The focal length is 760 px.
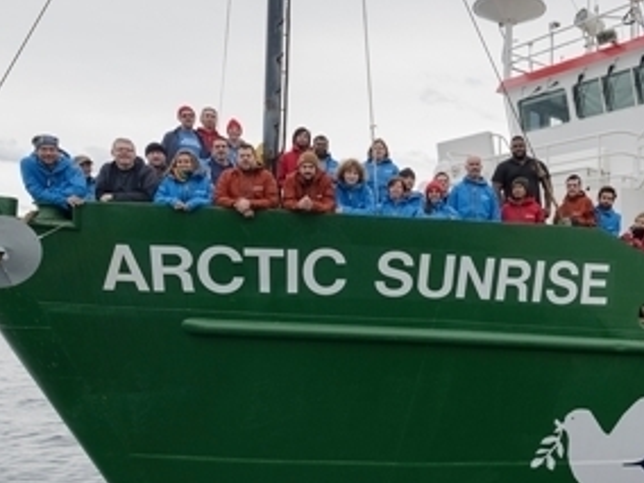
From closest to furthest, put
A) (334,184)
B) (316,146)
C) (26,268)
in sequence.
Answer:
(26,268) → (334,184) → (316,146)

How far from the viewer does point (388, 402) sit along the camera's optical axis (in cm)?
430

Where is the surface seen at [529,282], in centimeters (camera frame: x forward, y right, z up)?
(430, 121, -24)

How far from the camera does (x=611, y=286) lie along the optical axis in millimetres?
4422

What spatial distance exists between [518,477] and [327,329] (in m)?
1.51

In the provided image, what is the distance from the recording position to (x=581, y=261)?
4.36 metres

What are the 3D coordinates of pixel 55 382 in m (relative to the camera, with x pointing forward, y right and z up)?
(4.34, -1.44, -0.78)

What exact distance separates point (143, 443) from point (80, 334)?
716 millimetres

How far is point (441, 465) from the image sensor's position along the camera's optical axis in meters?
4.37

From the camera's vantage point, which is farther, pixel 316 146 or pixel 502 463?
pixel 316 146

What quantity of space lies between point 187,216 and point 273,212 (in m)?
0.45

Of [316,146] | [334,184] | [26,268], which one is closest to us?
[26,268]

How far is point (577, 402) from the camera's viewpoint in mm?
4407

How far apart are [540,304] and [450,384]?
71 centimetres

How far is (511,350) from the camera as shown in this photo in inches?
170

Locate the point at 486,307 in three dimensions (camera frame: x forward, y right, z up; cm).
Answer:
(428, 95, -38)

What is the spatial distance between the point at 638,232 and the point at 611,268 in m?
1.33

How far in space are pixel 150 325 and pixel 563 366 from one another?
2381mm

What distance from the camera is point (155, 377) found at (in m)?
4.27

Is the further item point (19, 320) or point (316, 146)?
point (316, 146)

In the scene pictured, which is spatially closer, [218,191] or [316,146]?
[218,191]

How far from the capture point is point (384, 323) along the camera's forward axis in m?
4.24

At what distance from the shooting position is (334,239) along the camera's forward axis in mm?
4127
